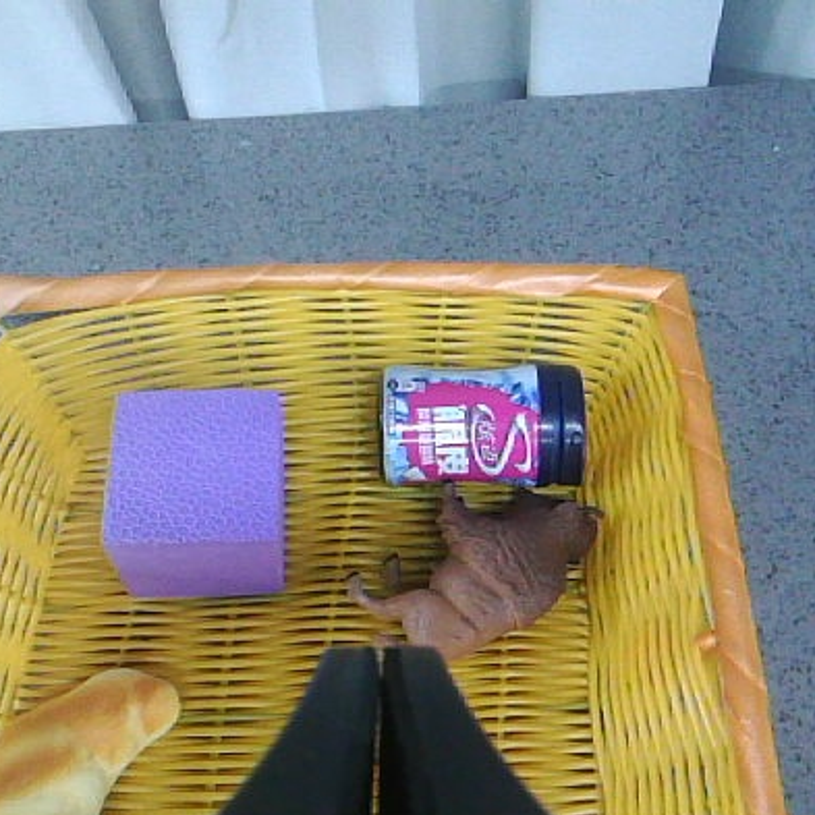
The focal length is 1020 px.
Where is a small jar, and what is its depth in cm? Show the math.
Position in the image: (494, 426)
Edge pixels: (382, 425), (583, 425)
Apparent size = 583 - 382 = 201 px
Real size ~ 7.6 cm
Depth = focal length * real size / apparent size = 1020 * 7.6 / 201 = 38.6 cm
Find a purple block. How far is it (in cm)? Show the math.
Position in the image: (193, 496)
Edge pixels: (192, 390), (192, 596)
Apparent size = 596 - 390 = 206 px
Real size ~ 7.8 cm
Depth = focal length * real size / apparent size = 1020 * 7.8 / 206 = 38.6 cm
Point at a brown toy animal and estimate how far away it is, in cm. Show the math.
Position in the image: (498, 579)
Edge pixels: (407, 633), (548, 499)
Apparent size = sqrt((548 - 407)**2 + (633 - 499)**2) = 195 px
Real size ~ 7.5 cm
Depth = focal length * real size / apparent size = 1020 * 7.5 / 195 = 39.2 cm
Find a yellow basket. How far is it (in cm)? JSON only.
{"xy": [623, 706], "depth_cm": 35.9}
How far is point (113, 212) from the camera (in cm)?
51.7
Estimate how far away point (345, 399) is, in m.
0.434
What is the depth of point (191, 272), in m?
0.406
